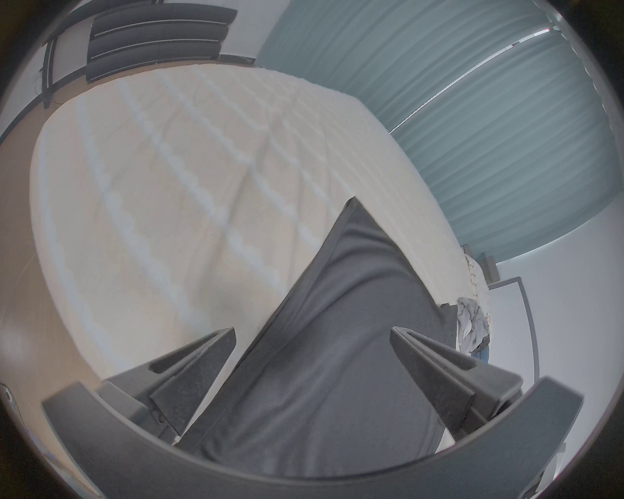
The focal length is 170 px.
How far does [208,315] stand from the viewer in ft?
0.416

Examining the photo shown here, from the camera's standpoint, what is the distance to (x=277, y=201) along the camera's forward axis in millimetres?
208

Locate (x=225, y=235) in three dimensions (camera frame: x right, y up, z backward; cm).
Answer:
(-8.5, 1.4, -15.7)

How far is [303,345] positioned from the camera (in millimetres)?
158

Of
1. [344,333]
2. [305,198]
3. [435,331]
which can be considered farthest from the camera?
[435,331]

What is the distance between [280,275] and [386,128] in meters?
1.573

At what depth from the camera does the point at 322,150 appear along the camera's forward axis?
320 mm

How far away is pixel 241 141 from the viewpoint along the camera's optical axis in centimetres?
20.7

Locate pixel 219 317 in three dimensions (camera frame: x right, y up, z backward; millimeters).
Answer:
(-80, -60, -131)

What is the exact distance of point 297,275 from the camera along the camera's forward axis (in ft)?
0.625

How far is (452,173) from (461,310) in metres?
1.197

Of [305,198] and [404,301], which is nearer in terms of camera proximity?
[305,198]

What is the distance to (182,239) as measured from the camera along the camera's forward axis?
13.2 cm

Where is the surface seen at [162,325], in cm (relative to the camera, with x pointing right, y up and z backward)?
(-11.9, -6.1, -10.2)

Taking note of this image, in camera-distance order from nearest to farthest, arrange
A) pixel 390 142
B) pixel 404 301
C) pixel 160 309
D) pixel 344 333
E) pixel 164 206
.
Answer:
1. pixel 160 309
2. pixel 164 206
3. pixel 344 333
4. pixel 404 301
5. pixel 390 142

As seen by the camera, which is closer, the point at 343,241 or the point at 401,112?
the point at 343,241

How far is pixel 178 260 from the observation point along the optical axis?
0.125m

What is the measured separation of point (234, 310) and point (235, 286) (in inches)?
0.87

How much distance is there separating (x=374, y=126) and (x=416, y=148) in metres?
0.673

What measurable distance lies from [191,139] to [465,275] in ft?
4.823

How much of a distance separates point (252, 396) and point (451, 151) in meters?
1.741

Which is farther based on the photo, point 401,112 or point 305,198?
point 401,112

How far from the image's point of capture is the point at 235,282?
0.150 meters
